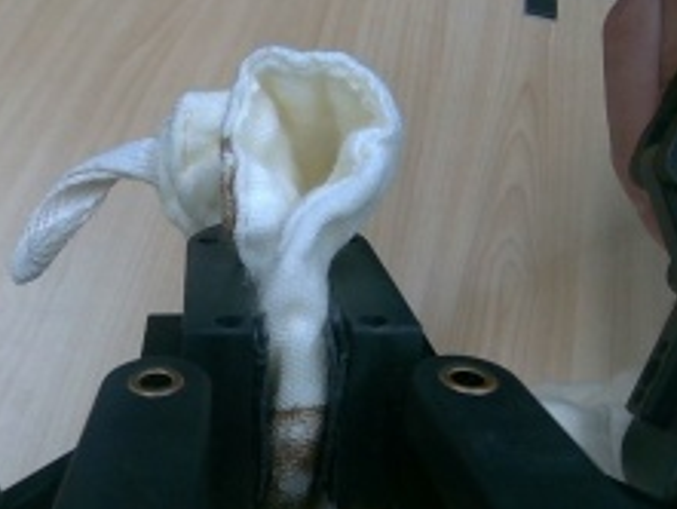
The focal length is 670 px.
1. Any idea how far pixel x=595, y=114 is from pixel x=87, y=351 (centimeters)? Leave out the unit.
32.3
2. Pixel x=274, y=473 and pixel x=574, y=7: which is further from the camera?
pixel x=574, y=7
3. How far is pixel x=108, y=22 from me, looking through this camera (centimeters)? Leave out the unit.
39.8
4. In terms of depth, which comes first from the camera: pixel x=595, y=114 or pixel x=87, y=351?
pixel x=87, y=351
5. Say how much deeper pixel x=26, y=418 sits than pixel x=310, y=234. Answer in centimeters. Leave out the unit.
17.4
